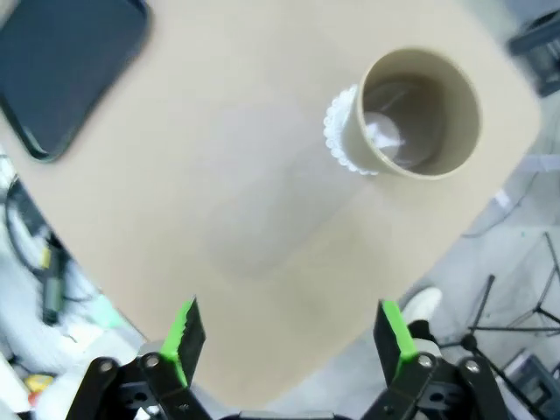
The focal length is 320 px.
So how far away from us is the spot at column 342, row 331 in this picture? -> Approximately 35.7 cm.
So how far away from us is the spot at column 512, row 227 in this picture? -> Approximately 114.0 cm.
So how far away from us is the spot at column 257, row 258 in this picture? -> Approximately 35.3 cm.
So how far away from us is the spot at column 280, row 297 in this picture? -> Approximately 35.7 cm.
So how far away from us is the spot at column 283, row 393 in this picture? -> Approximately 37.5 cm.
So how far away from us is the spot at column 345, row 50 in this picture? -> Approximately 31.6 cm.
